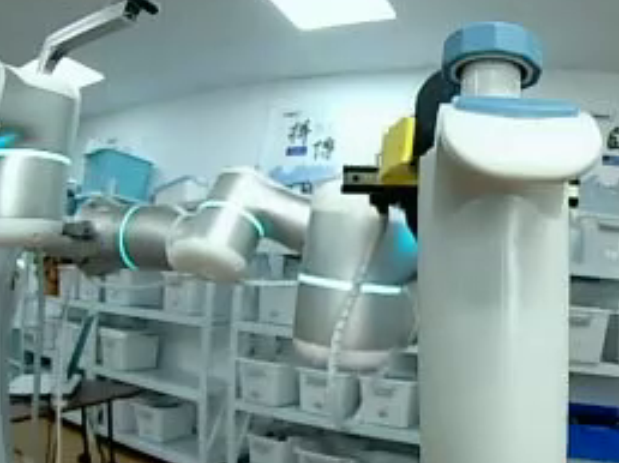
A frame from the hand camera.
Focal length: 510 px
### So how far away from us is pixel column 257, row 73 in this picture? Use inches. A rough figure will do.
approximately 141in

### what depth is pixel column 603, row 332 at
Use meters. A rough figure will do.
approximately 1.75m

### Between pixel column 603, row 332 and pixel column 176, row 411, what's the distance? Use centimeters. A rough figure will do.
approximately 261cm

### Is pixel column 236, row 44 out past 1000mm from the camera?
yes

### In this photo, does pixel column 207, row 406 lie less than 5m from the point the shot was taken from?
yes

